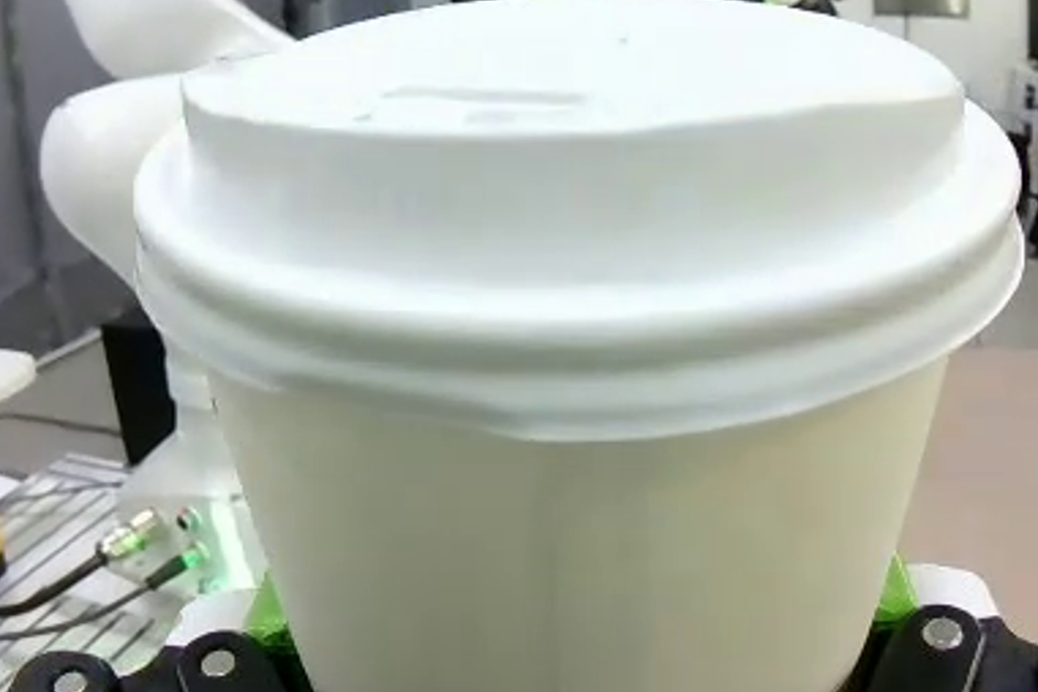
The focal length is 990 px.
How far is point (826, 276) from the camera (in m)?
0.07
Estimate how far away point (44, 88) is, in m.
3.73
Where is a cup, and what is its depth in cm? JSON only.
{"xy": [570, 298], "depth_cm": 6.4}
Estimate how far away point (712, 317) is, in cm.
6.2
